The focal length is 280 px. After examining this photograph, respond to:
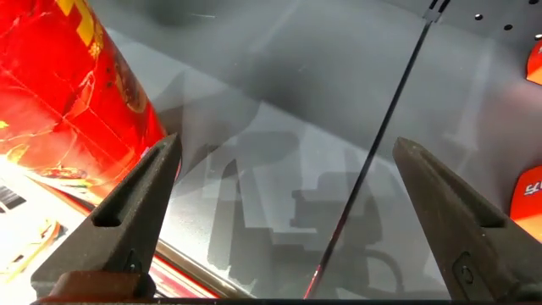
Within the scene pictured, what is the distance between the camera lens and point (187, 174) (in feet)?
0.671

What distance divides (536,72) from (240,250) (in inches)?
10.94

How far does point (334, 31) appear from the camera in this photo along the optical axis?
0.859 feet

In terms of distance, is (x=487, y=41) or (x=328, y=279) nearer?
(x=328, y=279)

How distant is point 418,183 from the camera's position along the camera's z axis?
0.328 feet

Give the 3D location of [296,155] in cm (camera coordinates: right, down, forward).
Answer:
(2.1, 0.3, 21.1)

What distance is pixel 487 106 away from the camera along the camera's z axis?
0.225 meters

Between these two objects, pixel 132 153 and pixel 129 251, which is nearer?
pixel 129 251

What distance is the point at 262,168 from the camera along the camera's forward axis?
206mm

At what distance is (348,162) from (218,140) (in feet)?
0.333

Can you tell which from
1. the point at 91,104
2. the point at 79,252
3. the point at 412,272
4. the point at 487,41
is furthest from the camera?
the point at 487,41

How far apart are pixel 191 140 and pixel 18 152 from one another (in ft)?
0.402

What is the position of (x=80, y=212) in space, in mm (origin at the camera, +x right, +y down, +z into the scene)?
(-130, 42, 189)

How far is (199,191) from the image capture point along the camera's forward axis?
199 millimetres

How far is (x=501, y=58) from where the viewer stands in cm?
24.4

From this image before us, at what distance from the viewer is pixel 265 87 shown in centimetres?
23.5

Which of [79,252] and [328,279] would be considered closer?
[79,252]

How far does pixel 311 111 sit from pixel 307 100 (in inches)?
0.43

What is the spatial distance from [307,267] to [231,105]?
136 millimetres

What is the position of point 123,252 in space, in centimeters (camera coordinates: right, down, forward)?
(-3.7, 2.6, 7.0)

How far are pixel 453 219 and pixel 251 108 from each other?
0.172 m

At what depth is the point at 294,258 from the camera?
0.596 ft

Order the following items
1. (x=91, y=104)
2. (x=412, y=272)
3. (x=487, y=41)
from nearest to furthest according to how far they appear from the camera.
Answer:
(x=91, y=104) < (x=412, y=272) < (x=487, y=41)
